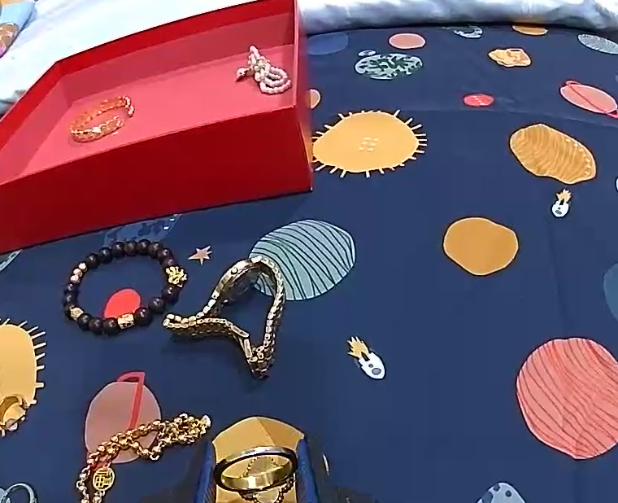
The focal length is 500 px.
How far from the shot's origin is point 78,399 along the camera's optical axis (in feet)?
0.62

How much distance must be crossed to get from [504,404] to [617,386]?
0.05m

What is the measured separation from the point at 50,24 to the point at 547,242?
742mm

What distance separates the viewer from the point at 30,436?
0.18 m

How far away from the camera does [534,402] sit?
0.514 feet

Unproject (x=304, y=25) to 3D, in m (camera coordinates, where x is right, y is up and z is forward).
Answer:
(0.000, 0.206, 0.427)

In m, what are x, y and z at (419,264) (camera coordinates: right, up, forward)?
(0.047, -0.005, 0.212)

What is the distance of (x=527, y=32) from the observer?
39.9cm

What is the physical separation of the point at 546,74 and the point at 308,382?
300 mm

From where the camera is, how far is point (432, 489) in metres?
0.14

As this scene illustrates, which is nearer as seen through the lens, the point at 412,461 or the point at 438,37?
the point at 412,461

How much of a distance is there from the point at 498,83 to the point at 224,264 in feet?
0.77

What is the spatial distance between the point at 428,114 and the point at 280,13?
0.625 feet

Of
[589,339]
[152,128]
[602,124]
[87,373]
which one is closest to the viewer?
[589,339]

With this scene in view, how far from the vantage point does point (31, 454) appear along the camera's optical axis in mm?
173

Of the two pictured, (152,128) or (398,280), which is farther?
(152,128)

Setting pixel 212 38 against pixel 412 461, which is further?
pixel 212 38

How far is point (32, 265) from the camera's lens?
26.5 cm

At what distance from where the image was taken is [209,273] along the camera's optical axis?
22.9 centimetres

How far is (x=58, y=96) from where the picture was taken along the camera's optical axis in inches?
16.81

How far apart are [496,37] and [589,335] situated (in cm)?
31.5

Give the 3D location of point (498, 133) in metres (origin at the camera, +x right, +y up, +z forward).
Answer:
(0.111, 0.072, 0.277)

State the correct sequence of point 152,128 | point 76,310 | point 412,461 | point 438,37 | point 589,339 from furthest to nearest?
1. point 438,37
2. point 152,128
3. point 76,310
4. point 589,339
5. point 412,461
